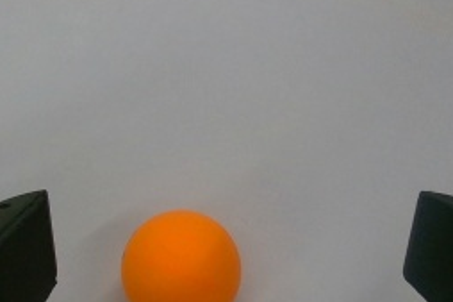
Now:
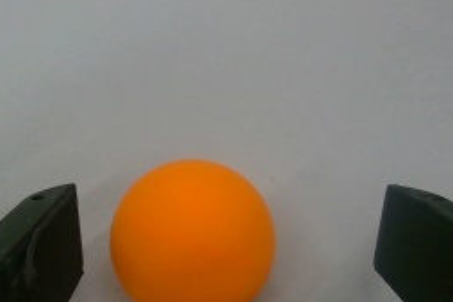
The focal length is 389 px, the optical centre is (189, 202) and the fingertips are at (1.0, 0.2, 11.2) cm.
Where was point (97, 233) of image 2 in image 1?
[107, 259]
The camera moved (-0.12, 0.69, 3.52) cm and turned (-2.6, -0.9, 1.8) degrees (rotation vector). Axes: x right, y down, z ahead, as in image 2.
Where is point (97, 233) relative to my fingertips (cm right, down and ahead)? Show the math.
Same point in image 1: (107, 259)
Lens distortion: small
Corrected for the turn = (107, 259) rotated by (2.6, 0.9, -1.8) degrees = (115, 243)
Disparity in x = 115 − 97 = 18 px
Pixels from centre = 115 − 189 = -74 px
Depth = (focal length × move right − pixels from centre × move ahead) ÷ disparity = (389 × (-0.12) − (-74) × 3.52) ÷ 18 = (-46.68 − (-260.48)) ÷ 18 = 213.8 ÷ 18 = 11.9 cm
Right of the camera = (x − centre x) × depth ÷ focal length = (97 − 189) × 11.9 ÷ 389 = -2.8 cm
Down from the camera = (y − centre y) × depth ÷ focal length = (233 − 202) × 11.9 ÷ 389 = 0.9 cm
From the fingertips = (right, down, depth) − fingertips = (-2.8, 0.9, 11.9) − (1.0, 0.2, 11.2) = (-3.8, 0.7, 0.7) cm
Between the fingers? maybe
